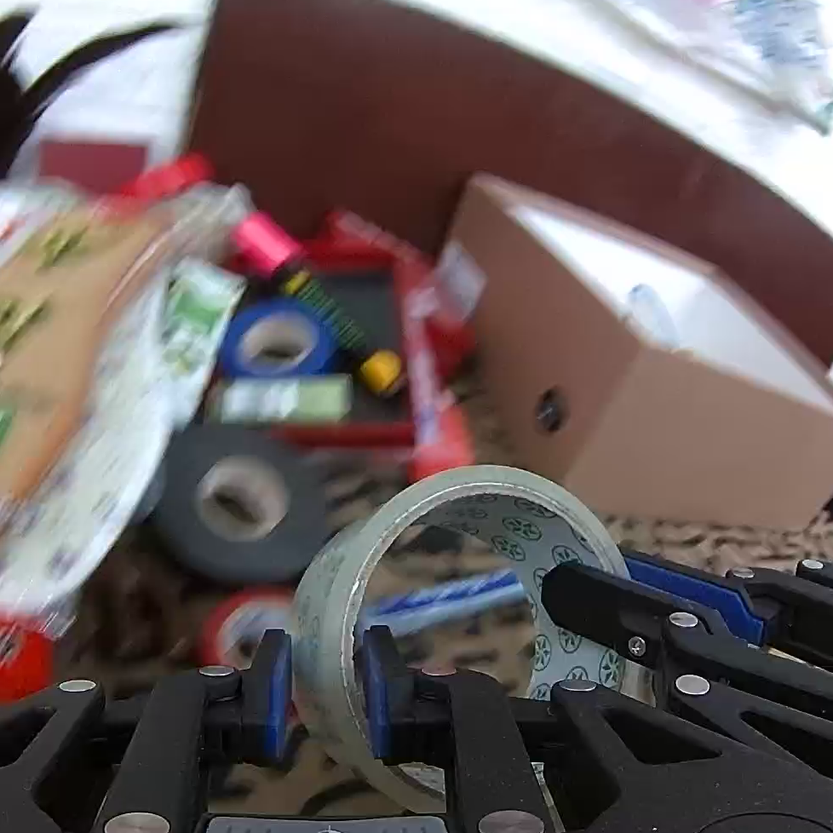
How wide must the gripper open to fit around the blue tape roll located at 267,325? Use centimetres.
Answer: 5.7
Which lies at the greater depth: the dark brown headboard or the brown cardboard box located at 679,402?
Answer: dark brown headboard
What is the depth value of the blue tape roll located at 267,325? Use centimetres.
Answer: 32.2
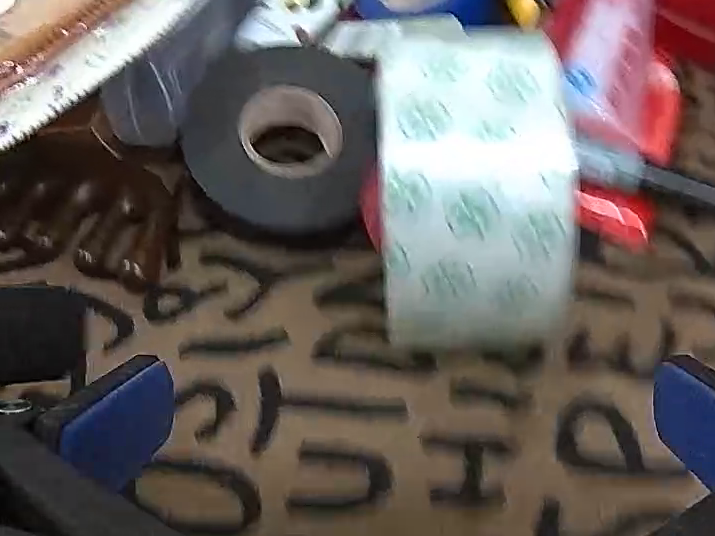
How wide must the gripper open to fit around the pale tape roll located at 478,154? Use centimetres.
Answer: 4.6
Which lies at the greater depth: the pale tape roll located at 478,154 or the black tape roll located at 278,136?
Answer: black tape roll
